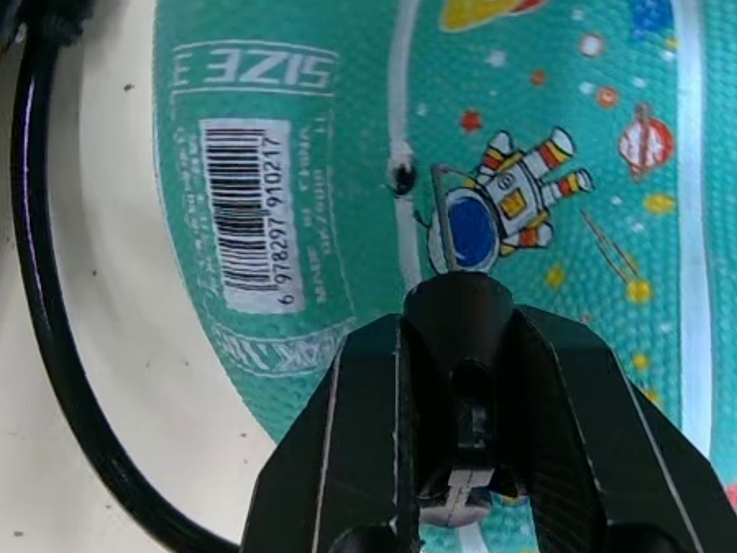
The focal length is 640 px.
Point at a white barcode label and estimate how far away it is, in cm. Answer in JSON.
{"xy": [243, 148], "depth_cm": 10.5}
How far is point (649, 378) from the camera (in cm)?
11.2
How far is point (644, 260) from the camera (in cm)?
11.5
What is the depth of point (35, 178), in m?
0.139
